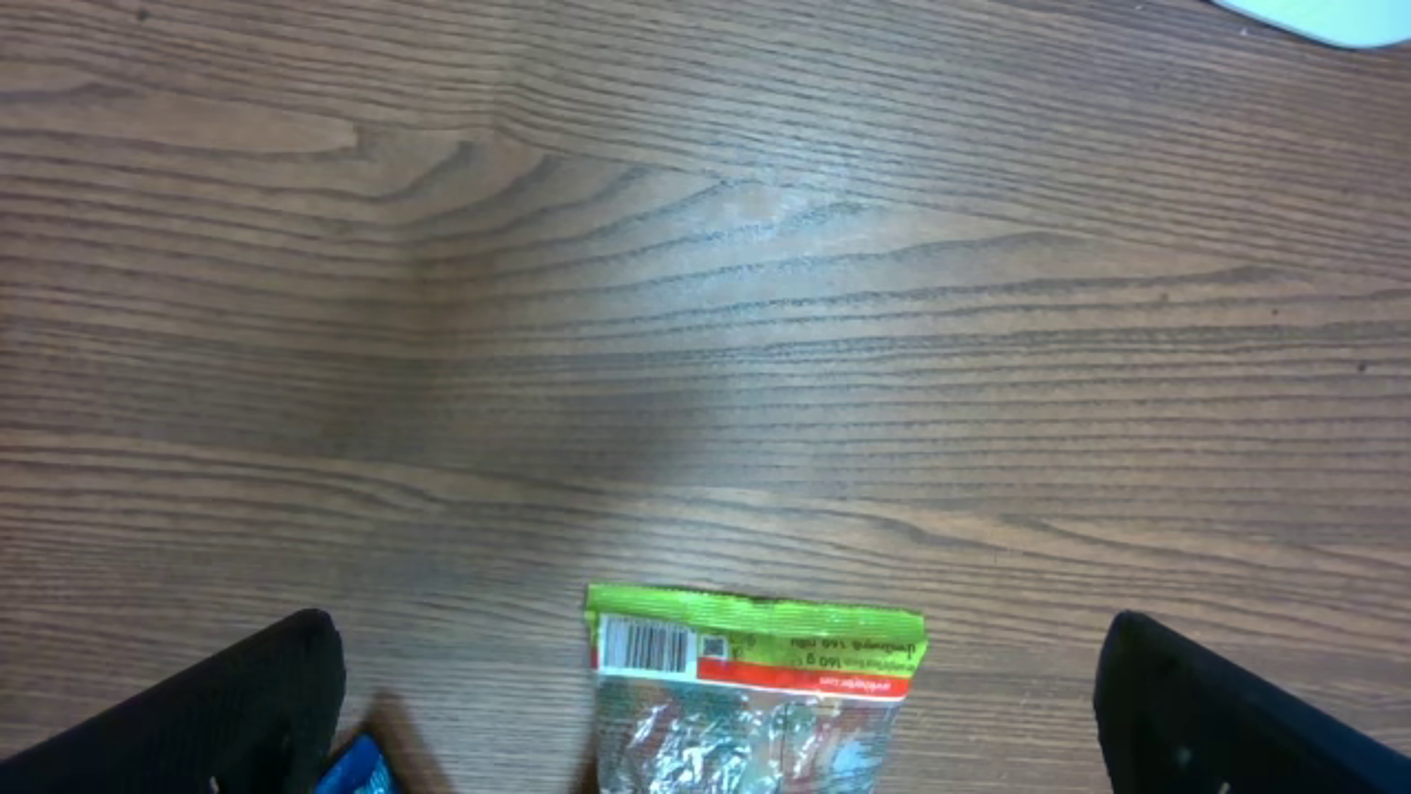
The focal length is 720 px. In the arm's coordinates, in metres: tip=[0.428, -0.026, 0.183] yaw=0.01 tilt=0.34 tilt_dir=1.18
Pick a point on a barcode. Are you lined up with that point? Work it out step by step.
Barcode: pixel (644, 647)
Where the gripper would land: (640, 417)
Gap right in the picture ~ 0.001 m
Gap up in the picture ~ -0.097 m
Picture right, in the arm's axes = (cos(yaw), sin(yaw)) = (cos(0.01), sin(0.01)) = (1.000, 0.010)
Picture up, in the arm's axes = (-sin(yaw), cos(yaw)) = (-0.010, 1.000)
Move = gap right * picture right + gap up * picture up = 0.001 * (1.000, 0.010) + (-0.097) * (-0.010, 1.000) = (0.002, -0.097) m
Goal = tip + move = (0.428, -0.026) + (0.002, -0.097) = (0.430, -0.123) m
Length of the move = sqrt(0.002**2 + (-0.097)**2) = 0.097 m
Lined up (within 0.02 m)? 0.097 >= 0.02, so no
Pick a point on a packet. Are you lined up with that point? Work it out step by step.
Packet: pixel (752, 684)
Where the gripper would land: (640, 417)
Gap right in the picture ~ 0.047 m
Gap up in the picture ~ -0.117 m
Picture right, in the arm's axes = (cos(yaw), sin(yaw)) = (cos(0.01), sin(0.01)) = (1.000, 0.010)
Picture up, in the arm's axes = (-sin(yaw), cos(yaw)) = (-0.010, 1.000)
Move = gap right * picture right + gap up * picture up = 0.047 * (1.000, 0.010) + (-0.117) * (-0.010, 1.000) = (0.048, -0.117) m
Goal = tip + move = (0.428, -0.026) + (0.048, -0.117) = (0.476, -0.143) m
Length of the move = sqrt(0.048**2 + (-0.117)**2) = 0.126 m
Lined up (within 0.02 m)? 0.126 >= 0.02, so no
